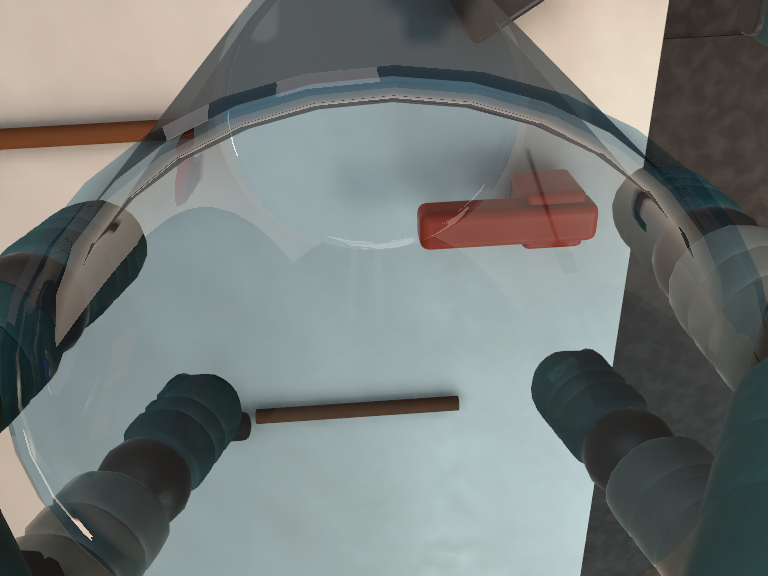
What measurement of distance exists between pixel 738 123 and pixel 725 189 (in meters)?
0.161

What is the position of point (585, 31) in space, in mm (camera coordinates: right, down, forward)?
(167, -213, 568)

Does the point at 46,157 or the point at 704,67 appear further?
the point at 704,67

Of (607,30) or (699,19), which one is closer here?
(607,30)

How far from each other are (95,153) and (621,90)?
1.512 feet

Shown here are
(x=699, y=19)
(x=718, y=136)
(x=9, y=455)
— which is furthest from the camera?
(x=718, y=136)

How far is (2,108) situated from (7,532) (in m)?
0.613

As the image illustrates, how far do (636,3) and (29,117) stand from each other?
514 mm

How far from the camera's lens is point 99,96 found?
0.574 meters

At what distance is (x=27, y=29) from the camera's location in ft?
1.787

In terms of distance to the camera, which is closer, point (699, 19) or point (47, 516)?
point (47, 516)

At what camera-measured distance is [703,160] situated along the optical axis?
62.91 inches

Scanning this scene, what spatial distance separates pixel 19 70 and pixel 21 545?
0.565 metres

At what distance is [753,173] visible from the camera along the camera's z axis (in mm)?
1621

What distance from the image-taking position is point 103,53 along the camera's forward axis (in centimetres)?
55.7

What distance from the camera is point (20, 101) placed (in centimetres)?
57.2

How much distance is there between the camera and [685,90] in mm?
1513

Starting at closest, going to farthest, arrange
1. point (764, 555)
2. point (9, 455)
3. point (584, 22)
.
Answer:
point (764, 555), point (584, 22), point (9, 455)

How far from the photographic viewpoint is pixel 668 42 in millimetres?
1459

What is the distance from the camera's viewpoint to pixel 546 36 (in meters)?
0.569

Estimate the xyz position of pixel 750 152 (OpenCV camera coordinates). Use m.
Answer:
(0.853, -0.315, 1.594)

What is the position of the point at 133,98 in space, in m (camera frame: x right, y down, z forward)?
(-0.211, -0.159, 0.576)

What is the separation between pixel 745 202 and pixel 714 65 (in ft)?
1.181
